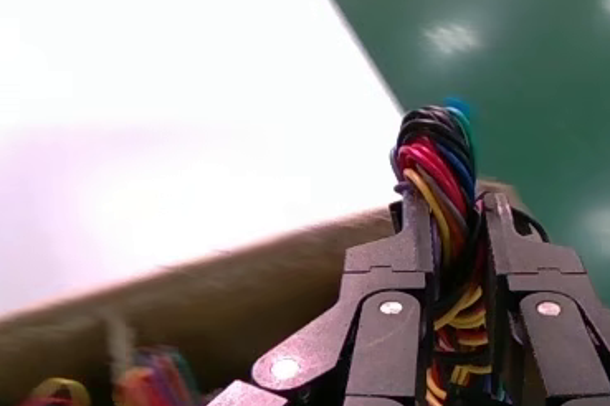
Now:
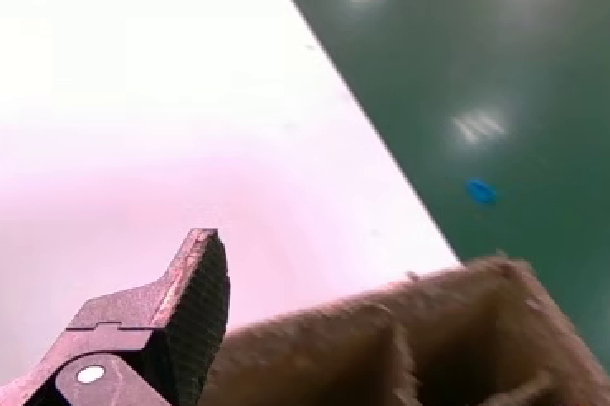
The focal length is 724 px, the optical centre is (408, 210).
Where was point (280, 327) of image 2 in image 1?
[312, 237]
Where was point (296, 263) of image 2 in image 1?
[298, 174]
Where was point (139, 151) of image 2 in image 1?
[149, 70]
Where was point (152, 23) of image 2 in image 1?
out of view
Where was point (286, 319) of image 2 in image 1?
[316, 230]
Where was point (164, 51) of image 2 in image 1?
out of view
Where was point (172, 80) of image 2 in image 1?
[174, 0]
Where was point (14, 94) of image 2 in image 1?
[26, 15]
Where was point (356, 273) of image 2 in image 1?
[352, 183]
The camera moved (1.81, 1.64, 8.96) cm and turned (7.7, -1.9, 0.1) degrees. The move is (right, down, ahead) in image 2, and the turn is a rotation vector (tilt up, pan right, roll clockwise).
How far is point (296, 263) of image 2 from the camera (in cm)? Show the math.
Same point in image 1: (298, 174)
Lens distortion: small
Without the rotation = (298, 174) rotated by (-7.7, 1.9, -0.1) degrees = (322, 272)
Disparity in x = 322 − 296 = 26 px
Pixels from centre = 322 − 408 = -86 px
Depth = (focal length × move right − pixels from centre × move ahead) / disparity = (724 × 1.81 − (-86) × 8.96) / 26 = (1310.44 − (-770.56)) / 26 = 2081 / 26 = 80.0 cm
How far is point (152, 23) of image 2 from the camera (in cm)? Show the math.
Same point in image 1: out of view, so can't triangulate
Estimated depth ≈ 100.1 cm
